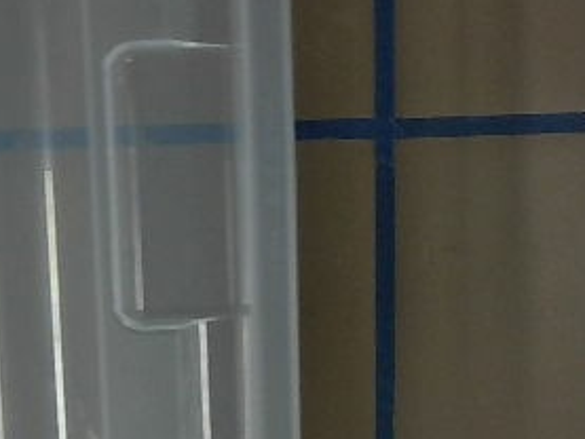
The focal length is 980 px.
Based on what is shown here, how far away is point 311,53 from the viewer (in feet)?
1.56

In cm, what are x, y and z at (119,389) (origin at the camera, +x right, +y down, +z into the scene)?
(-8.6, 8.5, 48.6)

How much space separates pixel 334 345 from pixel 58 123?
17.5 cm

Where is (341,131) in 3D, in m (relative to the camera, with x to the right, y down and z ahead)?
(0.024, -0.043, 0.482)

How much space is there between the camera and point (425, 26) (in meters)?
0.48

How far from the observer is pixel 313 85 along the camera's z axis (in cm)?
47.8

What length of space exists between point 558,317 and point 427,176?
100 millimetres

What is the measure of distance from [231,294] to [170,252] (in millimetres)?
37

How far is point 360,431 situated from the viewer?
1.645 feet

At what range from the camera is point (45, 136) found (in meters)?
0.47

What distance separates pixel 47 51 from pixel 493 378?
10.81 inches

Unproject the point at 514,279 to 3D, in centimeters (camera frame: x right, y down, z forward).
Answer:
(11.1, 3.0, 50.0)

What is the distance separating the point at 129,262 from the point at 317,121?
0.378ft

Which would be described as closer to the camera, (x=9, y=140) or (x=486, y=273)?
(x=9, y=140)

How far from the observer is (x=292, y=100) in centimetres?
47.7

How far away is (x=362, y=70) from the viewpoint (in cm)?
48.0

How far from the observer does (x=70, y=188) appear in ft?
1.55

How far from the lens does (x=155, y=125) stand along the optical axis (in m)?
0.47

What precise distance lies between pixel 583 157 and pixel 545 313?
0.08 metres
